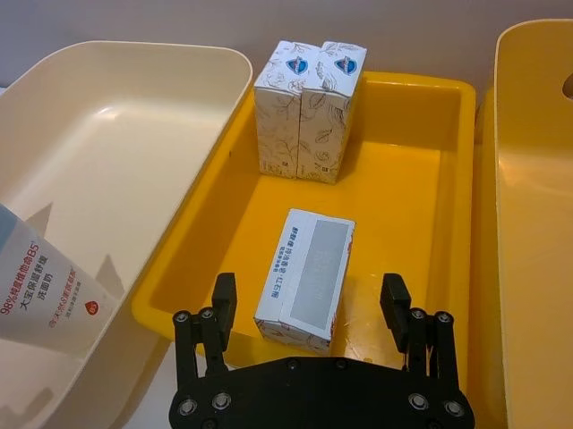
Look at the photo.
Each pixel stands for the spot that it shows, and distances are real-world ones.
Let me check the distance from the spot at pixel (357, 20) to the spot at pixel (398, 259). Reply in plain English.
Roughly 19.1cm.
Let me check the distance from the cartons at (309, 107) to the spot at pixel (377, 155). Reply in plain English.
Roughly 10.8cm.
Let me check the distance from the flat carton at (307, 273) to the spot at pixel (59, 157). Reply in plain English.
Roughly 35.9cm.
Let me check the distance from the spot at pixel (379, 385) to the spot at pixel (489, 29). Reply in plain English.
Roughly 26.0cm.
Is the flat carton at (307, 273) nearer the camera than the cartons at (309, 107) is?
yes
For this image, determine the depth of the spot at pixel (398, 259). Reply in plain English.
Looks like 27.2cm.
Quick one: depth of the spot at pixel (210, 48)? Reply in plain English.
The spot at pixel (210, 48) sits about 33.6cm away.
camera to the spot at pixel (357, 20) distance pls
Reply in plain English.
27.5cm from the camera.
